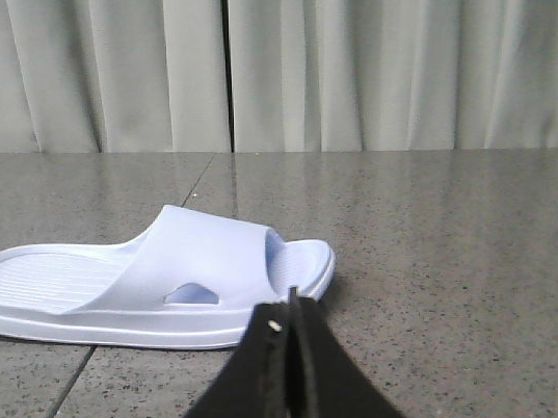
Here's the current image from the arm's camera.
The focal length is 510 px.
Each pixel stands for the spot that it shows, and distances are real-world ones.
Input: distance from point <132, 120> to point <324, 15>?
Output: Somewhere around 12 inches.
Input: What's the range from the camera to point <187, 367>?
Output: About 11 inches.
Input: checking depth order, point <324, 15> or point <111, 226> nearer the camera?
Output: Point <111, 226> is nearer the lens.
